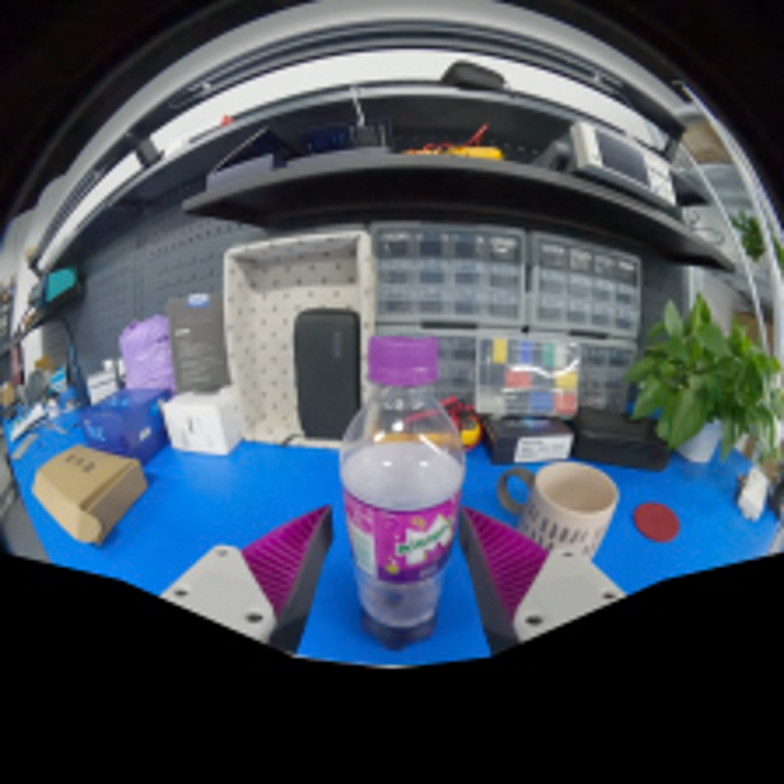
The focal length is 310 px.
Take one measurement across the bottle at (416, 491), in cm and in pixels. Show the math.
Physical size ≈ 5.1 cm
Opposite edges: (344, 491), (460, 491)
Apparent size = 460 − 344 = 116 px
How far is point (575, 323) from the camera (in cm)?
49.5
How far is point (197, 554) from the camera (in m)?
0.256
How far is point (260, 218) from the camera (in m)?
0.576
